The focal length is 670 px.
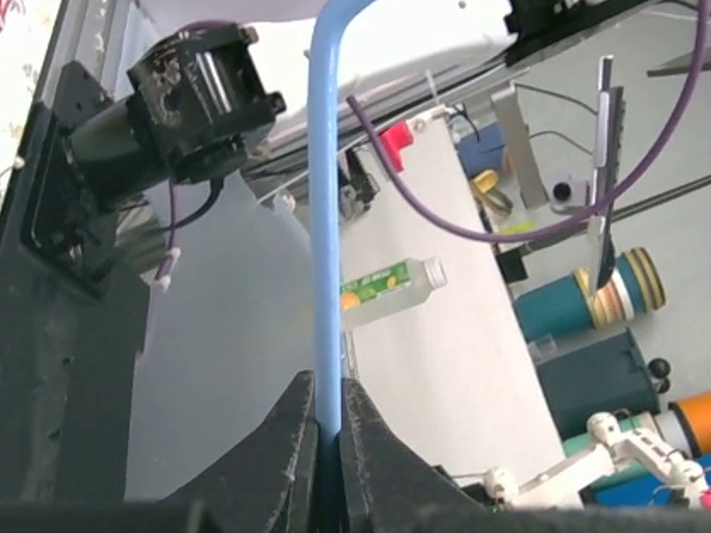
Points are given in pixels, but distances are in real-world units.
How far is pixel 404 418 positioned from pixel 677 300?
1131 mm

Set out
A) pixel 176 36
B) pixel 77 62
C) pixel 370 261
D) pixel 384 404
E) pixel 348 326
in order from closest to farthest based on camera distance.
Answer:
pixel 176 36
pixel 77 62
pixel 348 326
pixel 384 404
pixel 370 261

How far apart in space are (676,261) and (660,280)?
0.364 feet

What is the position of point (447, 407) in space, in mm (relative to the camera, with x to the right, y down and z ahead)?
(337, 520, 2438)

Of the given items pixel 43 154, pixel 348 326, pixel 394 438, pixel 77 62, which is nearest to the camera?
pixel 394 438

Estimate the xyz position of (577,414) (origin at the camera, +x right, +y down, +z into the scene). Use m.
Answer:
(0.766, 0.514, 2.305)

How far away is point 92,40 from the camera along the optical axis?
578mm

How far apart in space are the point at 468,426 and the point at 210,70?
2129 millimetres

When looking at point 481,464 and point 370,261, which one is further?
point 370,261

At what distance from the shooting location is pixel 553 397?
2.341 metres

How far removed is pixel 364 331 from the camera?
2792 millimetres

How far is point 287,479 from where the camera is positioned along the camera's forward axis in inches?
3.30

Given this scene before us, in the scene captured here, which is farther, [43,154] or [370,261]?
[370,261]

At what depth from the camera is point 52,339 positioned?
0.385 meters

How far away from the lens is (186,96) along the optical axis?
410 millimetres

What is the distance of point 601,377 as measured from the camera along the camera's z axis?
7.555 feet

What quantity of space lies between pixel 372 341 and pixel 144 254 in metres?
2.261

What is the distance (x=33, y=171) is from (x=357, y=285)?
0.538 m

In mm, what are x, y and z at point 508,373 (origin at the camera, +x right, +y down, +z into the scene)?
(558, 392, 2432)

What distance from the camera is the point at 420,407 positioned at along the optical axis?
247.8 centimetres

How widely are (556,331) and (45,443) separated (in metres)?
2.407

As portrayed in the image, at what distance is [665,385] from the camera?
234.8 centimetres

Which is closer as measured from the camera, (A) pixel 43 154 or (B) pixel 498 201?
(A) pixel 43 154
